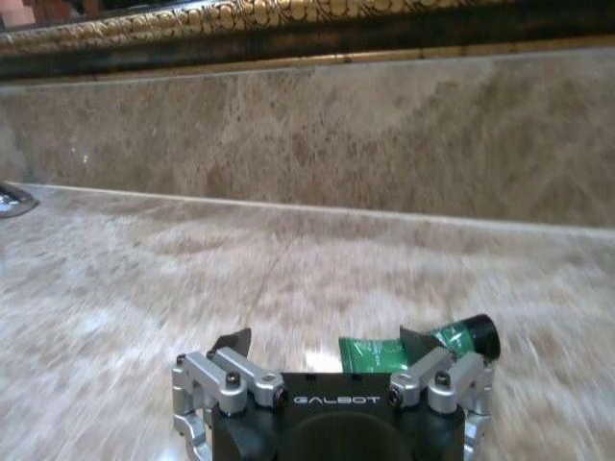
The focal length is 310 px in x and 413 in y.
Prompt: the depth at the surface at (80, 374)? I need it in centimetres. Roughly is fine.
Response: The depth at the surface at (80, 374) is 24 centimetres.

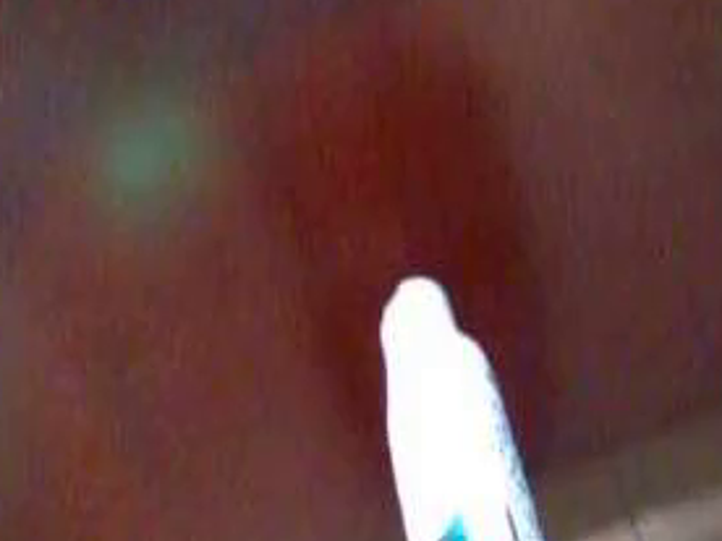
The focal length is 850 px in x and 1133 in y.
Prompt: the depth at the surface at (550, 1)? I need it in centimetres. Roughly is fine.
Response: The depth at the surface at (550, 1) is 43 centimetres.

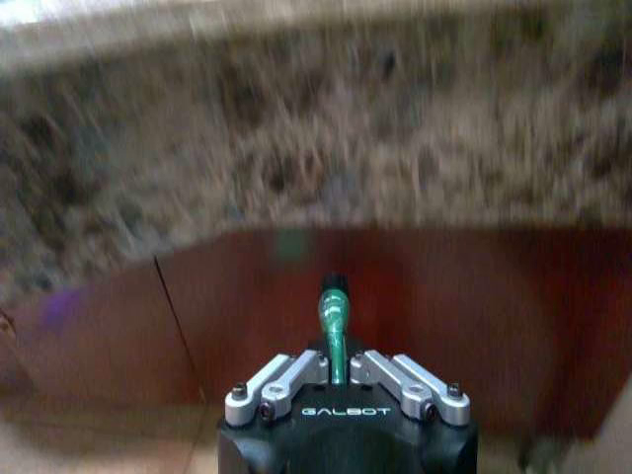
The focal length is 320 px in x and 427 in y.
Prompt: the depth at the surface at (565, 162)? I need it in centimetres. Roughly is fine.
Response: The depth at the surface at (565, 162) is 34 centimetres.

